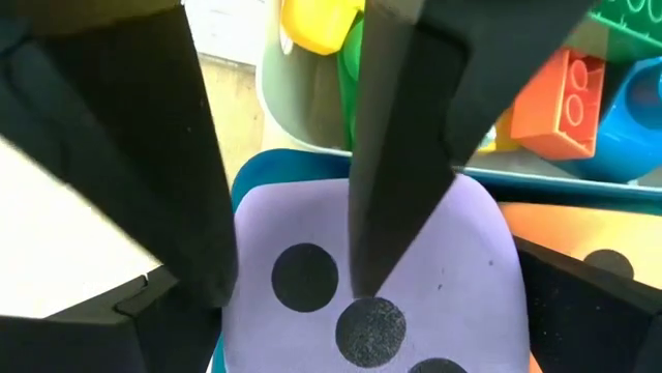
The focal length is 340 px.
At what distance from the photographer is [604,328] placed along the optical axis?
2.60 inches

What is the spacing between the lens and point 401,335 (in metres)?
0.08

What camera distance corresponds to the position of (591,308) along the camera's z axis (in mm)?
69

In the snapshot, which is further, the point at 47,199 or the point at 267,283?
the point at 47,199

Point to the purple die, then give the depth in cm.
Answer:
[435, 284], 7.7 cm

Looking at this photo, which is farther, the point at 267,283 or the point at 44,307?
the point at 44,307

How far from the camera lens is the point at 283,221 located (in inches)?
3.17

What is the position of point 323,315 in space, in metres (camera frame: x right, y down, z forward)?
(-0.002, 0.030, 0.078)

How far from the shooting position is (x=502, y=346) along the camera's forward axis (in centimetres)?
7.7

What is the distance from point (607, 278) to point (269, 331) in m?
0.08

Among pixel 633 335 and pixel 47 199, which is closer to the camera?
pixel 633 335

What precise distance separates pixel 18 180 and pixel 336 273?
0.25 meters

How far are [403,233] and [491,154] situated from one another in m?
0.12

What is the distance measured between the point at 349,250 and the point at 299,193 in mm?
20

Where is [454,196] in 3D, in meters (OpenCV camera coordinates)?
(0.029, 0.002, 0.080)

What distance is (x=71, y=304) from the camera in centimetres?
20.8

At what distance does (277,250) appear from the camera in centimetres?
8.0

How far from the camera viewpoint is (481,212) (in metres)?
0.08
